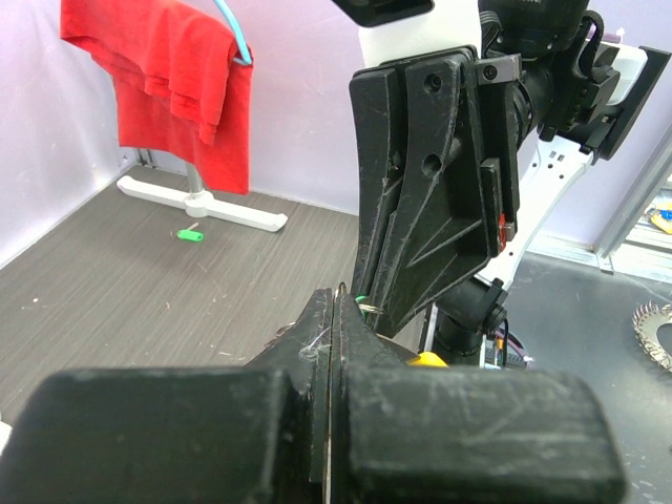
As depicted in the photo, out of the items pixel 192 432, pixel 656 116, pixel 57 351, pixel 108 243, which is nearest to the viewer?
pixel 192 432

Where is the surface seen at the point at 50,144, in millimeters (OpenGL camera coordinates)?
(-523, 201, -746)

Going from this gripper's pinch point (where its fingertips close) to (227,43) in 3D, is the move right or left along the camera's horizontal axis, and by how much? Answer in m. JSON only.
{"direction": "left", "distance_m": 0.129}

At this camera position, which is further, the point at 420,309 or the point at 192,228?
the point at 192,228

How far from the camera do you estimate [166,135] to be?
70.0 cm

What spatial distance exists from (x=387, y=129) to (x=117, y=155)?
35.43 inches

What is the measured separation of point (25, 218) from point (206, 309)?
0.393m

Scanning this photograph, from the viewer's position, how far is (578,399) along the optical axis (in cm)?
3.4

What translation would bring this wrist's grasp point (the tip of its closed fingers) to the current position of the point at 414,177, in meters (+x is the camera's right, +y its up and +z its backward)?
(0.035, 0.049, -0.026)

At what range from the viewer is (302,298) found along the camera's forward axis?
2.209 ft

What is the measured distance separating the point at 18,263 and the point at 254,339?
0.447 metres

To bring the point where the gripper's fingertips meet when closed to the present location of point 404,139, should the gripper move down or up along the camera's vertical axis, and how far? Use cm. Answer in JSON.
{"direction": "up", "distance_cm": 6.9}

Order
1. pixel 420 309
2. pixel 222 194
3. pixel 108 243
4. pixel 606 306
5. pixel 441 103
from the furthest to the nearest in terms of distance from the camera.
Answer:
pixel 222 194 → pixel 108 243 → pixel 606 306 → pixel 420 309 → pixel 441 103

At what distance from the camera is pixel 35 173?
73.1 centimetres

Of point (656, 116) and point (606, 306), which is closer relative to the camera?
point (656, 116)

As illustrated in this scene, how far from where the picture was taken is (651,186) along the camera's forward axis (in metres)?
0.667

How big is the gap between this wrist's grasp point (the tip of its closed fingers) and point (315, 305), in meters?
0.021

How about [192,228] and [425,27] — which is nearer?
[425,27]

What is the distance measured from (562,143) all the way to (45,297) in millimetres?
776

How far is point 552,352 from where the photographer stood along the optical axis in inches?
24.32

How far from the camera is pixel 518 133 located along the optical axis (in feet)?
0.688

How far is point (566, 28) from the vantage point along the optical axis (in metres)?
0.206

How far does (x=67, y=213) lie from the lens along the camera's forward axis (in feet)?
2.613

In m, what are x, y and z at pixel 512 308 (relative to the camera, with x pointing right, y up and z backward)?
(0.292, -0.090, -0.677)

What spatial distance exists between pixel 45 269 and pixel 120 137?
0.263 metres

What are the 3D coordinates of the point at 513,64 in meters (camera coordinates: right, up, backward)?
(0.071, 0.075, -0.162)

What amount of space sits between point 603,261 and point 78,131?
1.037m
